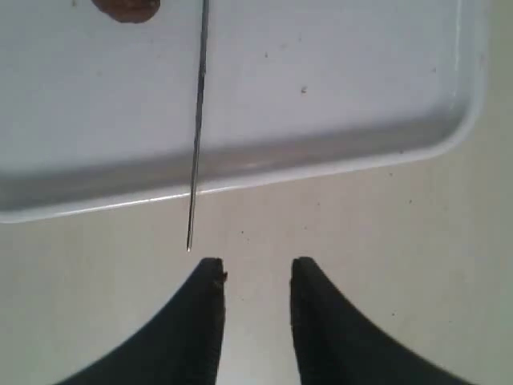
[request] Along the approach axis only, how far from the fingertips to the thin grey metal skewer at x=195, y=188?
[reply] 8 centimeters from the fingertips.
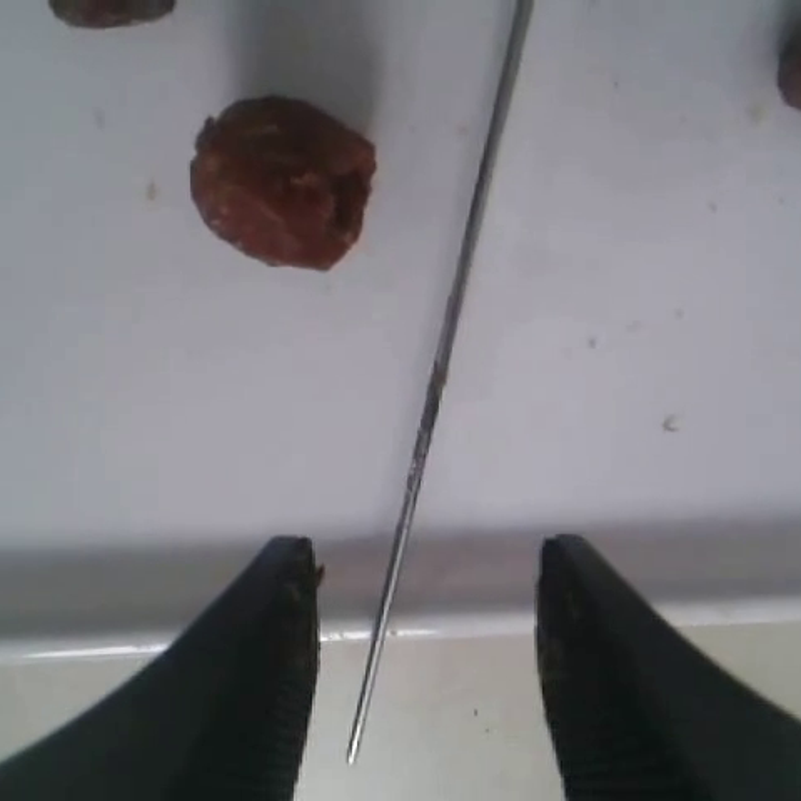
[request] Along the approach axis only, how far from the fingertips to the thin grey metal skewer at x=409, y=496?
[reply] 4 centimeters from the fingertips.
